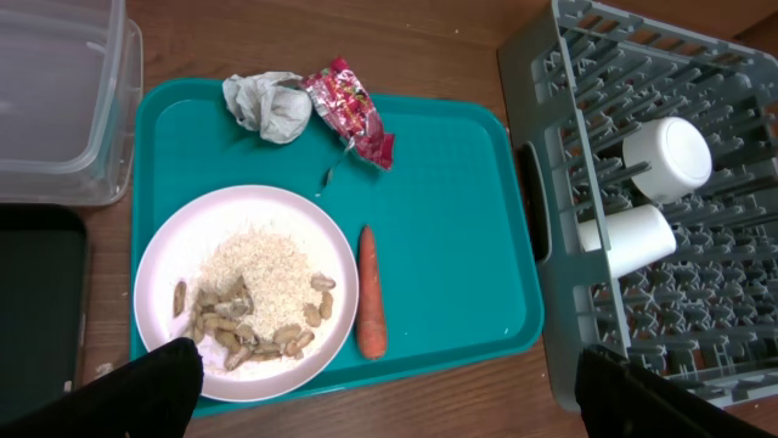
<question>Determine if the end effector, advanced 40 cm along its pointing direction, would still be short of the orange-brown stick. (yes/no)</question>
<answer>No.</answer>
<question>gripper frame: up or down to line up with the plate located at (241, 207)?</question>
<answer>Down.</answer>
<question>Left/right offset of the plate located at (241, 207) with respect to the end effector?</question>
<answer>13.8 cm to the left.</answer>
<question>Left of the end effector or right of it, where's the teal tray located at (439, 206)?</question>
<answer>Right.</answer>
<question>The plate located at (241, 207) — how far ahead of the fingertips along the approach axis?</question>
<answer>26.3 cm.</answer>
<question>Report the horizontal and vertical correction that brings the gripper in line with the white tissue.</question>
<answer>11.0 cm to the left, then 0.6 cm up.</answer>
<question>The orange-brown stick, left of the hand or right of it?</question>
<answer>Left.</answer>
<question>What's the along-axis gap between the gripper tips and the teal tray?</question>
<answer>35.1 cm.</answer>
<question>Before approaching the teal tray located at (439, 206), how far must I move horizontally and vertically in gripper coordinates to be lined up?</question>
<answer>5.7 cm to the right, then 11.6 cm down.</answer>
